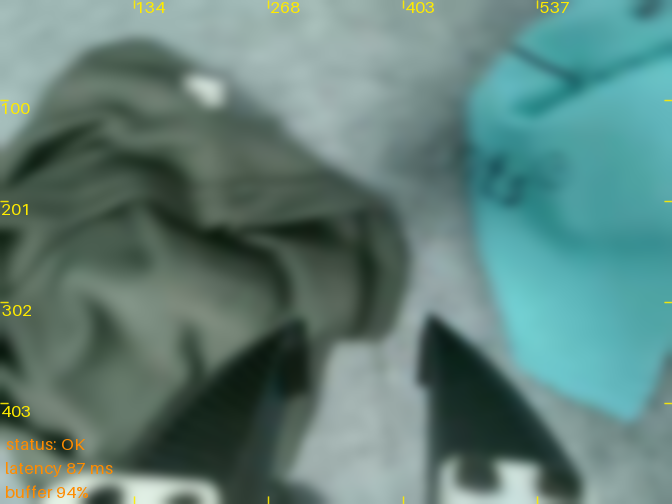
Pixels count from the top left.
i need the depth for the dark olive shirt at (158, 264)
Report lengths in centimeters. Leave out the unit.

17.4

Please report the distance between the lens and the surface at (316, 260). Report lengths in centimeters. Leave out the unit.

17.9

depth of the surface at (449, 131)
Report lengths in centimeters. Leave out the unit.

19.7

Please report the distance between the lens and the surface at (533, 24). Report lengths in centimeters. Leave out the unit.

18.7

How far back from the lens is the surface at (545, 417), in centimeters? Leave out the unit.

20.2

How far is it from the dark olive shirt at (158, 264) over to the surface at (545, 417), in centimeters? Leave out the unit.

17.0

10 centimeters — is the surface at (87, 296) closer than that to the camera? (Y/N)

N

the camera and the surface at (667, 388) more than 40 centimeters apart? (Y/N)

N

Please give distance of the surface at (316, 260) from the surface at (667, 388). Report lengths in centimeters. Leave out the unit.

15.2

